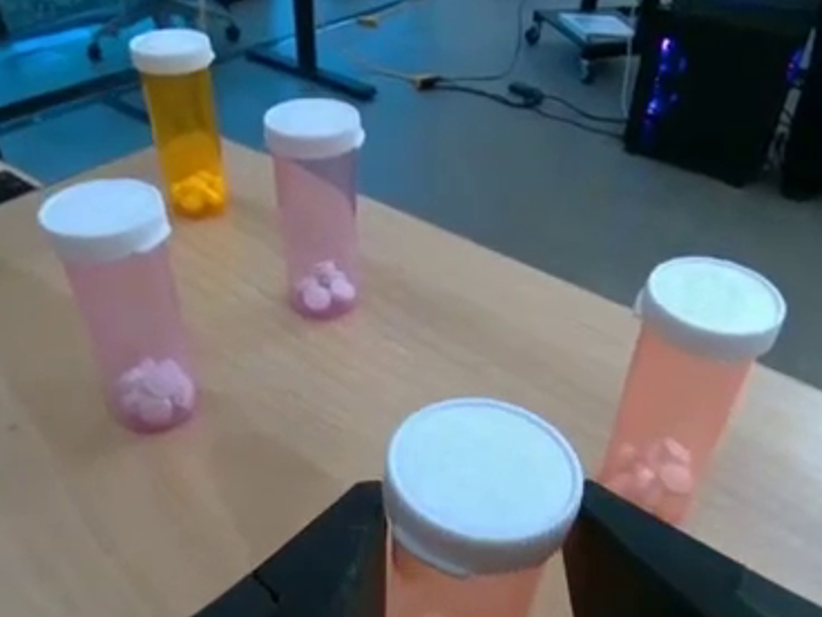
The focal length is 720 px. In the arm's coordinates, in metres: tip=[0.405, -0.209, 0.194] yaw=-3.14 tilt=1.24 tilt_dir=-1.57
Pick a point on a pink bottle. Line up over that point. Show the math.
Pink bottle: at (101, 220)
Going straight down, the gripper lands at: (485, 506)
Gap right in the image ≈ -0.079 m
Gap up in the image ≈ 0.071 m
Image right, in the arm's axes = (cos(yaw), sin(yaw)) = (cos(-3.14), sin(-3.14)) = (-1.000, -0.002)
Image up, in the arm's axes = (-sin(yaw), cos(yaw)) = (0.002, -1.000)
Move = gap right · image right + gap up · image up = -0.079 · (-1.000, -0.002) + 0.071 · (0.002, -1.000) = (0.079, -0.071) m
Goal = tip + move = (0.405, -0.209) + (0.079, -0.071) = (0.484, -0.280) m
Distance to move = √(0.079² + (-0.071)²) = 0.106 m
Lined up before the move (within 0.02 m)? 0.106 ≥ 0.02, so no
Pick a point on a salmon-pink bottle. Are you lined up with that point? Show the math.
Salmon-pink bottle: at (706, 305)
Going straight down, the gripper lands at: (485, 506)
Gap right in the image ≈ 0.044 m
Gap up in the image ≈ 0.042 m
Image right, in the arm's axes = (cos(yaw), sin(yaw)) = (cos(-3.14), sin(-3.14)) = (-1.000, -0.002)
Image up, in the arm's axes = (-sin(yaw), cos(yaw)) = (0.002, -1.000)
Move = gap right · image right + gap up · image up = 0.044 · (-1.000, -0.002) + 0.042 · (0.002, -1.000) = (-0.044, -0.042) m
Goal = tip + move = (0.405, -0.209) + (-0.044, -0.042) = (0.361, -0.251) m
Distance to move = √((-0.044)² + (-0.042)²) = 0.061 m
Lined up (within 0.02 m)? 0.061 ≥ 0.02, so no
